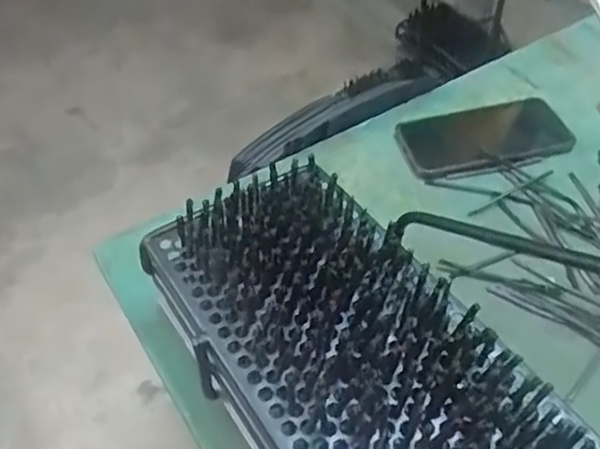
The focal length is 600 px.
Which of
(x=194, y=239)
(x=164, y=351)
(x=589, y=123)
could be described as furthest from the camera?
(x=589, y=123)

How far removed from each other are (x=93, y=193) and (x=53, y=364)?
47.2 centimetres

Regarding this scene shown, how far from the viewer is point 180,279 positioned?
39.1cm

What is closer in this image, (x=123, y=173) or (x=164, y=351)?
(x=164, y=351)

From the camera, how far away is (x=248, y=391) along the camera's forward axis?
0.335 m

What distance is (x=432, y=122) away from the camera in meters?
0.615

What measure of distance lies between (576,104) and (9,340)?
3.485 feet

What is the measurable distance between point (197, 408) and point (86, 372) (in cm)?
77.4

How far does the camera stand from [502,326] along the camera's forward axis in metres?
0.452

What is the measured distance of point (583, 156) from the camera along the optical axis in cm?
58.4

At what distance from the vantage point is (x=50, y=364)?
1113mm

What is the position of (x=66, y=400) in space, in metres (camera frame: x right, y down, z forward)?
(-0.416, 0.314, 1.076)

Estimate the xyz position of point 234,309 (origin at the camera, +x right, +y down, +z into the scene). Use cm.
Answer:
(-4.0, 5.2, 36.7)

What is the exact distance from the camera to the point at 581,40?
2.315 ft

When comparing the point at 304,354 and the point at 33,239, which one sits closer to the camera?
the point at 304,354

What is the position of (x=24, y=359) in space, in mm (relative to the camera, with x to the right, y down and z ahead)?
(-517, 253, 1131)

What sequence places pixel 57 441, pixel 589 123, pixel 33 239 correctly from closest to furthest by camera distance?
pixel 589 123
pixel 57 441
pixel 33 239

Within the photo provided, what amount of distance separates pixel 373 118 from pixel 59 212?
1.018 m

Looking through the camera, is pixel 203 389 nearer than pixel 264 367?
No

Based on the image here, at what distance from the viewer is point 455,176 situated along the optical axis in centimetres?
56.5

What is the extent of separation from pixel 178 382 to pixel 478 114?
0.401 meters

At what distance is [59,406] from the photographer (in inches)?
42.14

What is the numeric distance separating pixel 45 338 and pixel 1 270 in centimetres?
24.2
